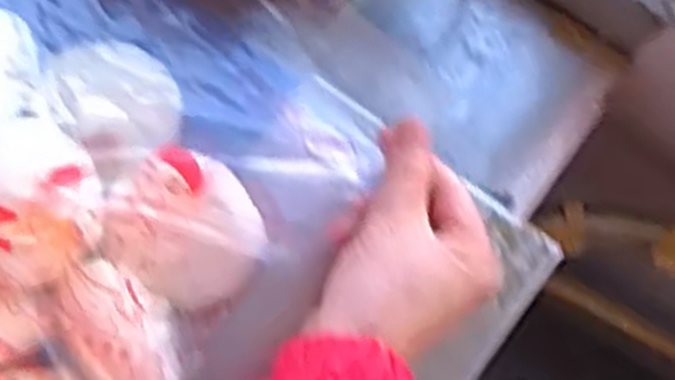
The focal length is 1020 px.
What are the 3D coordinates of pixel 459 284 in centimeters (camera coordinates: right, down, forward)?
(5.4, 4.2, 46.6)

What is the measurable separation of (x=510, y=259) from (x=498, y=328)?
0.118ft

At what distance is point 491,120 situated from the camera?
707 mm

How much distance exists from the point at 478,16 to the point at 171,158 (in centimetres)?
33.6

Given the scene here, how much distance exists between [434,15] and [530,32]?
0.070 m

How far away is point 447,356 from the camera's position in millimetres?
533

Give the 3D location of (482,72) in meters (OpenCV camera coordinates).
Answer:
(0.097, -0.080, 0.706)

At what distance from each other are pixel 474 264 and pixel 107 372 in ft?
0.561

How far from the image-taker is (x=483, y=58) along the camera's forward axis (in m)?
0.706

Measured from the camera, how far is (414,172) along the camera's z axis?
47.4cm

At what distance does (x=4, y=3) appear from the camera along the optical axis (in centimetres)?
47.0

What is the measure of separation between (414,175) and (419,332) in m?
0.071

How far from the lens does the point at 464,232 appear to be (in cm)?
47.6

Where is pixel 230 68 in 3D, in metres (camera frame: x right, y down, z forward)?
(-0.053, -0.060, 0.495)

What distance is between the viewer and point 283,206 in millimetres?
487

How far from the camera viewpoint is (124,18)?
486 mm

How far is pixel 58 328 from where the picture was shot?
424 mm

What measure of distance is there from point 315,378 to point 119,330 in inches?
3.45
